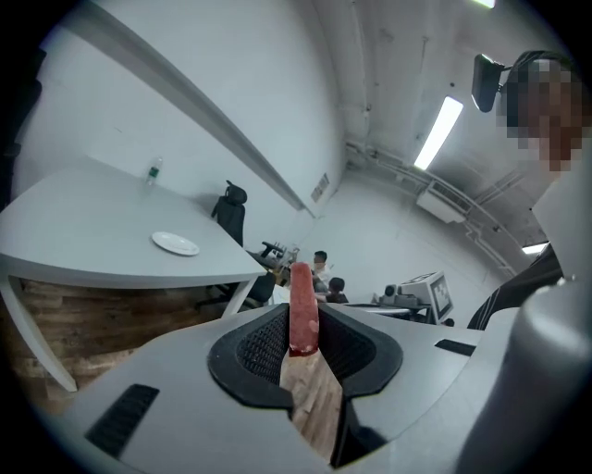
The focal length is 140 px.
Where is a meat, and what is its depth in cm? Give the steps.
Location: (302, 305)
Edge pixels: (289, 308), (317, 308)
Apparent span = 317 − 289 = 28 px
Real span ≈ 2.0 cm
Distance = focal length × real span ÷ apparent span = 140 × 2.0 ÷ 28 = 10.0 cm
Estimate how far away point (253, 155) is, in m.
1.35
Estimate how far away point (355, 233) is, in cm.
286.6
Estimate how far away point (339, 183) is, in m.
3.21
